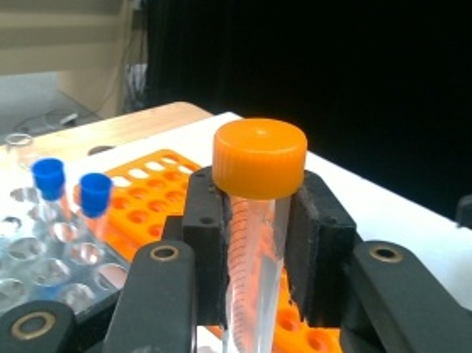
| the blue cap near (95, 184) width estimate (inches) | 0.5 |
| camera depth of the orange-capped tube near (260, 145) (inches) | 3.1 |
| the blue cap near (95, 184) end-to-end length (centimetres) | 2.2 |
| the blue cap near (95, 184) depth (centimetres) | 18.2 |
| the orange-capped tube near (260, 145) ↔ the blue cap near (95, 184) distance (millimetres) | 123 |
